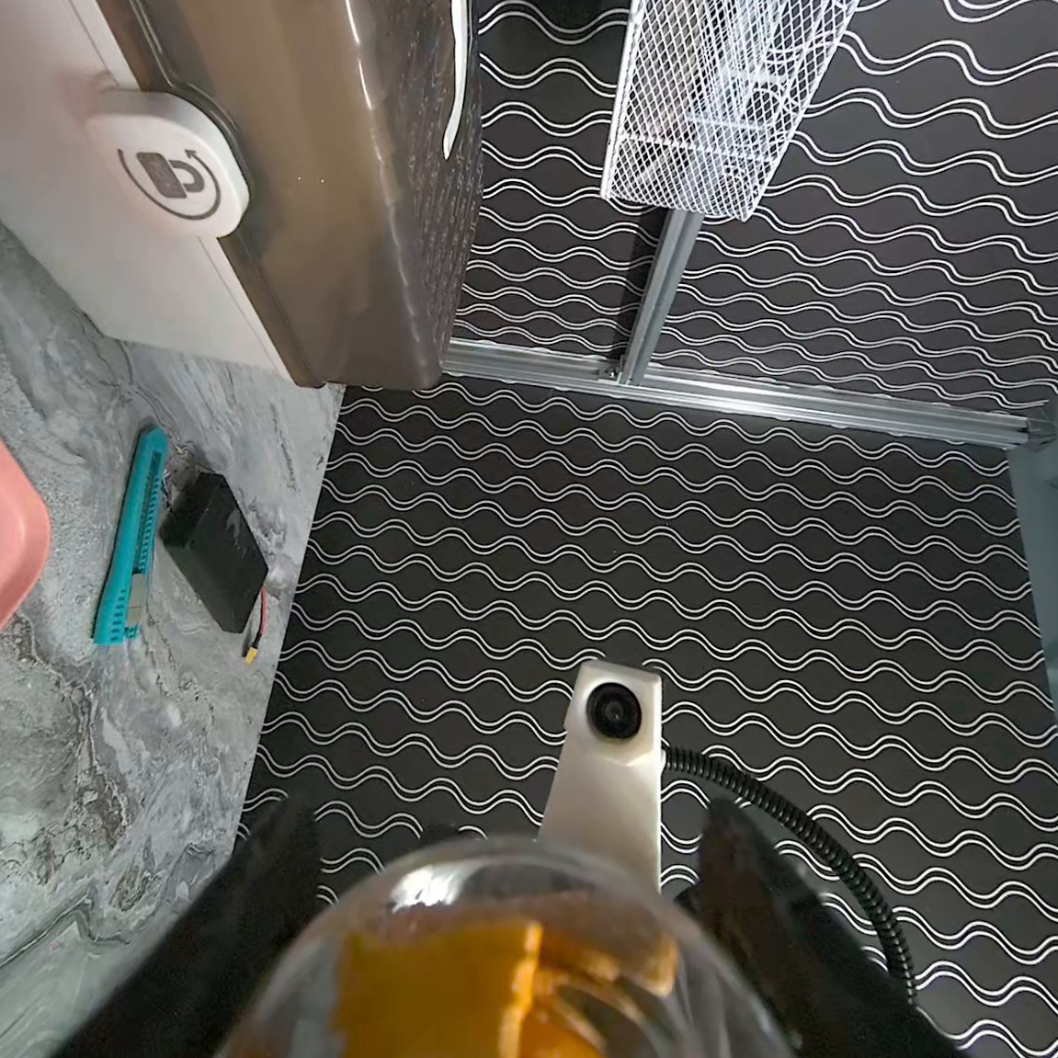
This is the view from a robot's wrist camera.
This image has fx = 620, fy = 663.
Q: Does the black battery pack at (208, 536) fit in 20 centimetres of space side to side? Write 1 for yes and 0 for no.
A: 1
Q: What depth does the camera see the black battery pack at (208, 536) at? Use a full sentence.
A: In this image, the depth of the black battery pack at (208, 536) is roughly 49.5 centimetres.
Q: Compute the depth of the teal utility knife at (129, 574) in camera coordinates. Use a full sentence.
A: The distance from the camera to the teal utility knife at (129, 574) is 42.7 centimetres.
